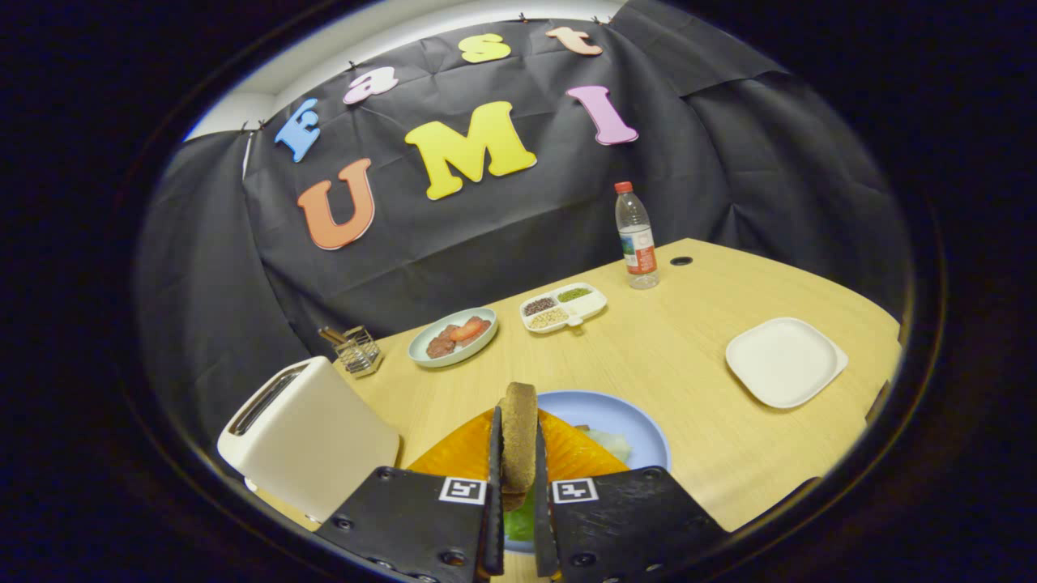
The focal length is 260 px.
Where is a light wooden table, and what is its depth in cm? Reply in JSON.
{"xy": [673, 355], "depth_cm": 28.2}
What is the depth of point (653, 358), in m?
0.294
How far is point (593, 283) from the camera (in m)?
0.621
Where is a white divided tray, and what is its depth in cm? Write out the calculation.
Location: (565, 308)
Endpoints: (523, 322), (603, 295)
Apparent size = sqrt((603 - 523)^2 + (322 - 295)^2) = 84 px
Real size: about 17.1 cm
Depth = focal length * real size / apparent size = 260 * 17.1 / 84 = 52.9 cm
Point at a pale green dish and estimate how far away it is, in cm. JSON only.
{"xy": [450, 344], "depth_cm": 49.9}
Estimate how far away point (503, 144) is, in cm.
69.3
